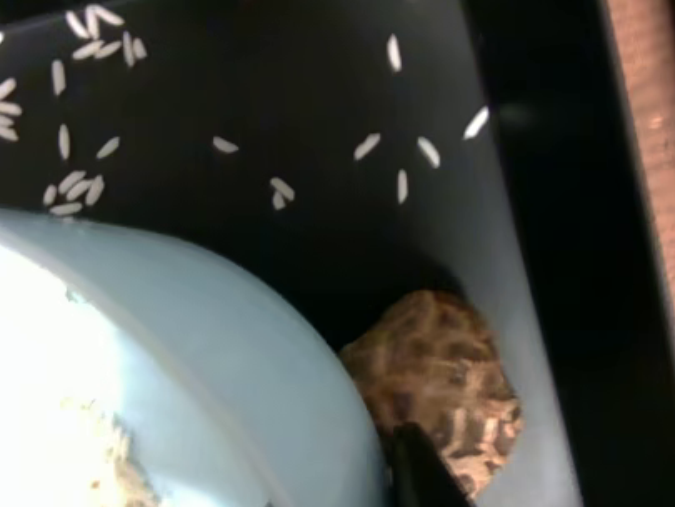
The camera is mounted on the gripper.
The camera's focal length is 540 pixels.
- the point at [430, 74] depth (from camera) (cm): 11.5
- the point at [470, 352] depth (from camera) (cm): 10.0
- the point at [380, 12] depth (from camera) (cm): 11.5
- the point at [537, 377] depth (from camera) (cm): 11.7
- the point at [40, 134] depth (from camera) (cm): 12.2
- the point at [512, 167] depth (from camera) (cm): 11.4
